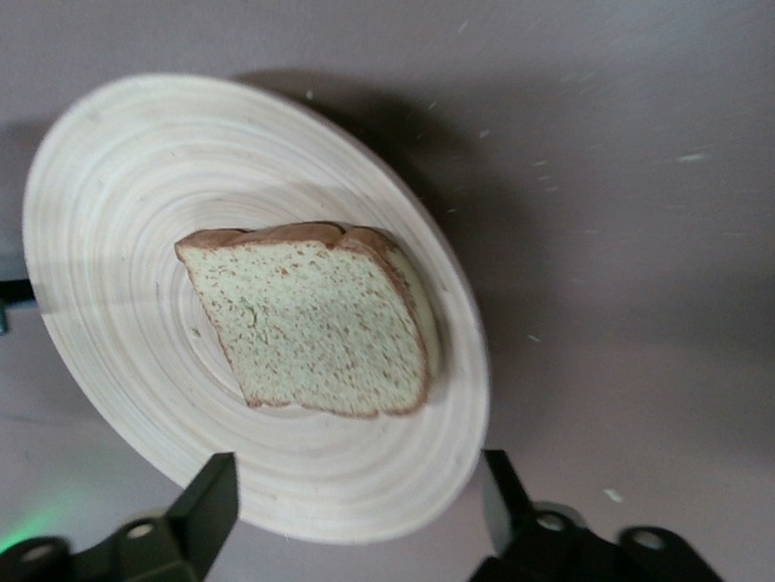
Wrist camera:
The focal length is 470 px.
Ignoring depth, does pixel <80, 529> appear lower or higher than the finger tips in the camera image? Lower
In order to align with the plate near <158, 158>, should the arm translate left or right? Left
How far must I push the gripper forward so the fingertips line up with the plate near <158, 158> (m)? 0.09 meters
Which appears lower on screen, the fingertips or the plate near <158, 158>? The fingertips
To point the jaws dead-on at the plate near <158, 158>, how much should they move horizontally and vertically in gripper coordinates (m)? 0.11 meters left and 0.12 meters up
